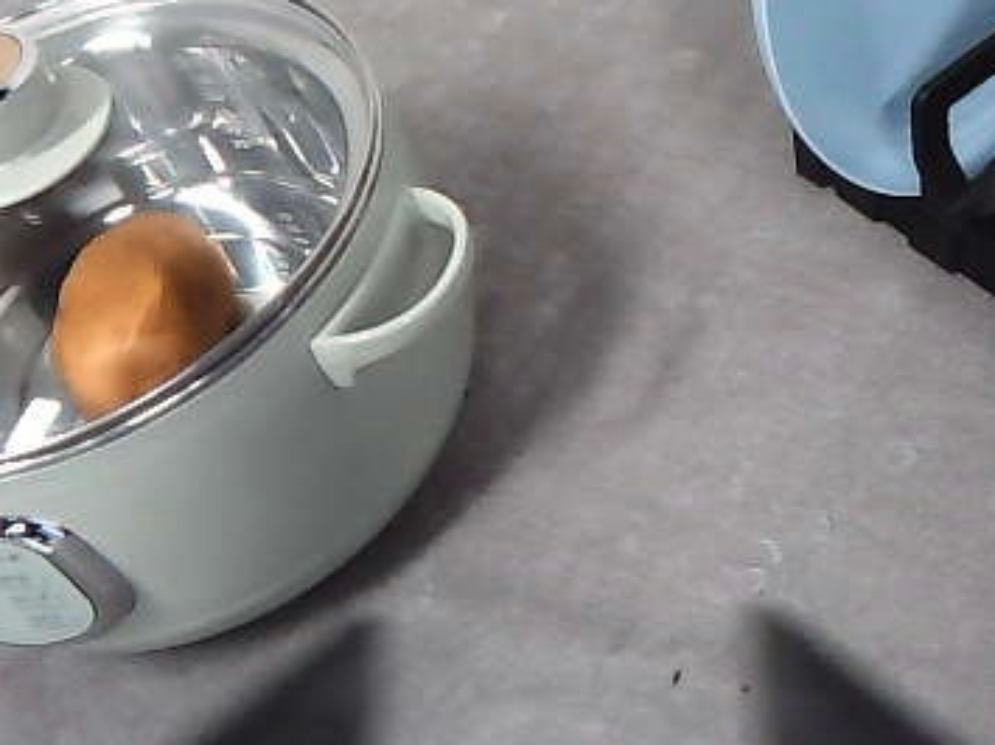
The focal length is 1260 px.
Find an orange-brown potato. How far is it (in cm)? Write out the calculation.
Position in the image: (152, 298)
Opposite edges: (52, 354), (221, 255)
Size in pixels = sqrt((221 - 52)**2 + (354 - 255)**2) = 196 px
True size ~ 7.4 cm
Distance = focal length * true size / size in pixels = 1260 * 7.4 / 196 = 47.6 cm
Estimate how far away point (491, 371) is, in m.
0.540
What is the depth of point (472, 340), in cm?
51.0
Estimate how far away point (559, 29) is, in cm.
67.8
